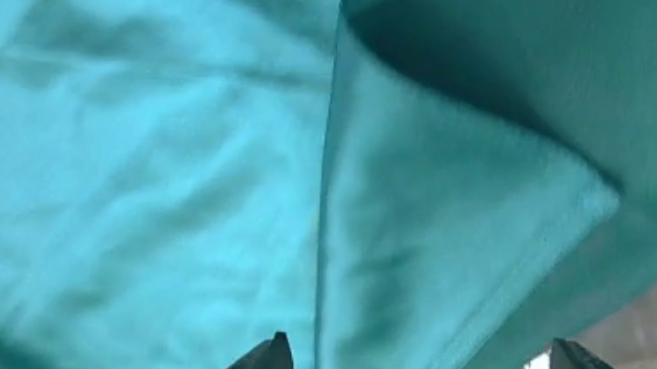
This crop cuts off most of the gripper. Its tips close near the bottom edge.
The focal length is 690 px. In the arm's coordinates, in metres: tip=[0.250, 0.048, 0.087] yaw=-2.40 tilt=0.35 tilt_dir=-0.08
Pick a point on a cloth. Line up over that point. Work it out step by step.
Cloth: pixel (394, 101)
Where the gripper would land: (478, 191)
Offset right in the picture: about -0.025 m
Offset up in the picture: about 0.027 m
Picture right, in the arm's axes = (cos(yaw), sin(yaw)) = (cos(-2.40), sin(-2.40)) = (-0.737, -0.675)
Picture up, in the arm's axes = (-sin(yaw), cos(yaw)) = (0.675, -0.737)
Move = offset right * picture right + offset up * picture up = -0.025 * (-0.737, -0.675) + 0.027 * (0.675, -0.737) = (0.037, -0.003) m
Goal = tip + move = (0.250, 0.048) + (0.037, -0.003) = (0.287, 0.045) m
Length of the move = sqrt(0.037^2 + (-0.003)^2) = 0.037 m
Lined up before the move (within 0.02 m)? 0.037 >= 0.02, so no
